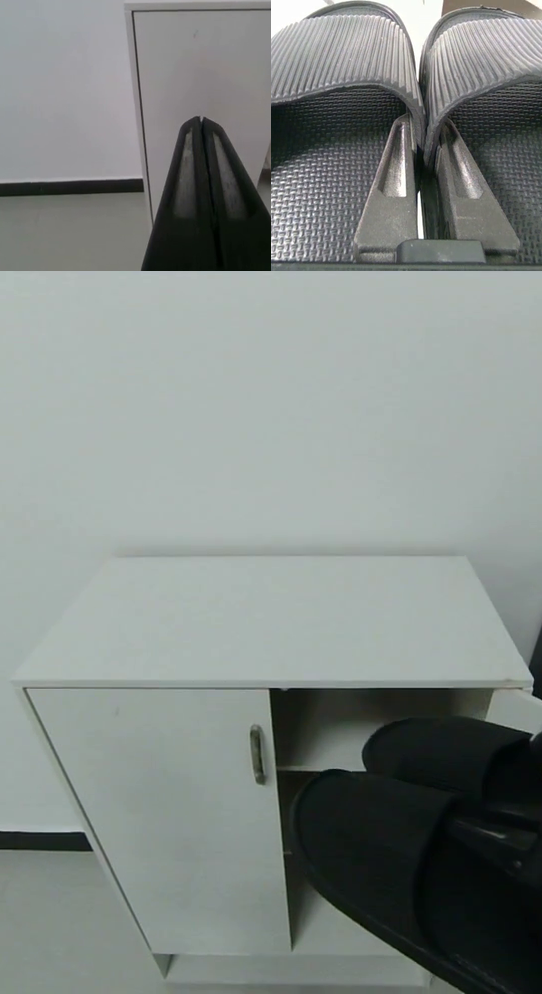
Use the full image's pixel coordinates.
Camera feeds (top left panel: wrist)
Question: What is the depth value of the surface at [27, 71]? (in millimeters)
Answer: 784 mm.

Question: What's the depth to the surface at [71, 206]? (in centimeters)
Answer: Maybe 107.0 cm.

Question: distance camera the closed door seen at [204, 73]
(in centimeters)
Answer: The camera is 44.5 cm from the closed door seen at [204, 73].

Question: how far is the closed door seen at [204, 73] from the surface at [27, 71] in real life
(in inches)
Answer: approx 19.9 in

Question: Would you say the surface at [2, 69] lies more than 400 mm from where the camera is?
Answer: yep

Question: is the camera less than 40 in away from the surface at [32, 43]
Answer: yep

